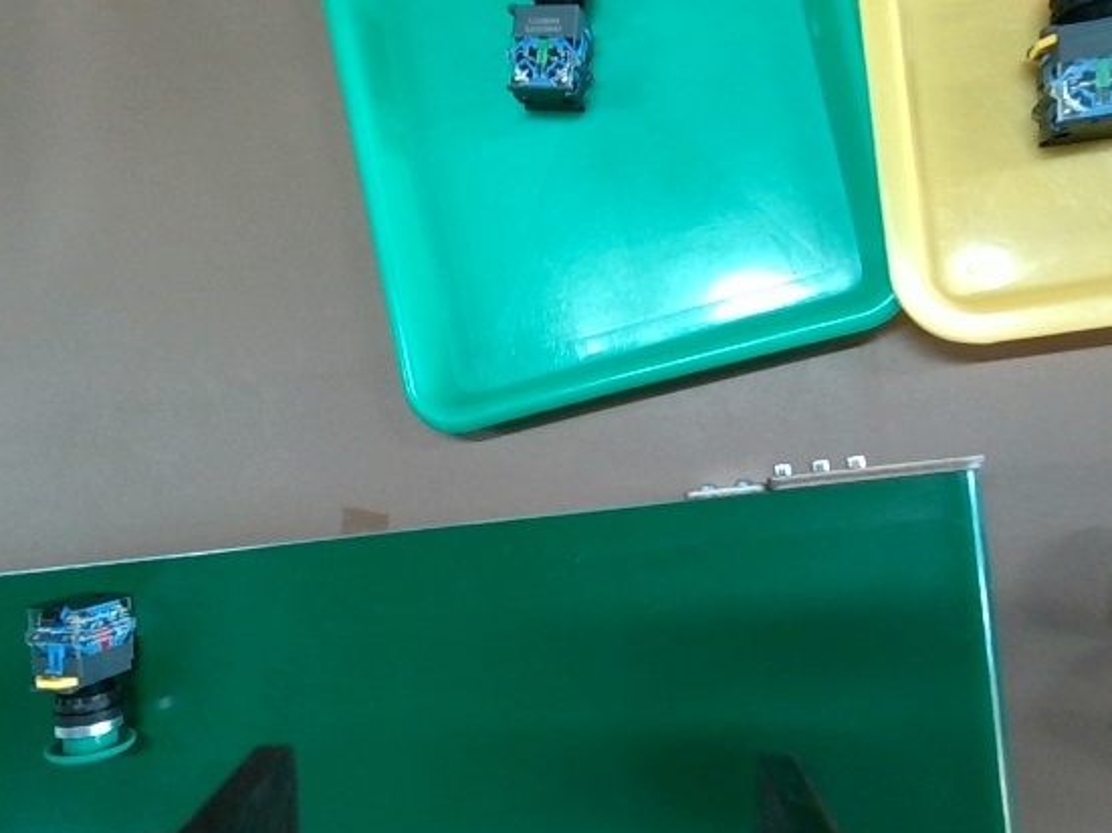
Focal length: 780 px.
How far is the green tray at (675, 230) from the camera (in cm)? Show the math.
True span ≈ 24.6 cm
Edges: (370, 219), (873, 154)
Span in the image = √((873 − 370)² + (219 − 154)²) = 507 px
Distance from the camera = focal length × true span / span in the image = 780 × 24.6 / 507 = 37.8 cm
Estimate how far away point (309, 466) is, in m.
0.45
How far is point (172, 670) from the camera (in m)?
0.39
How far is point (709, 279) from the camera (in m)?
0.38
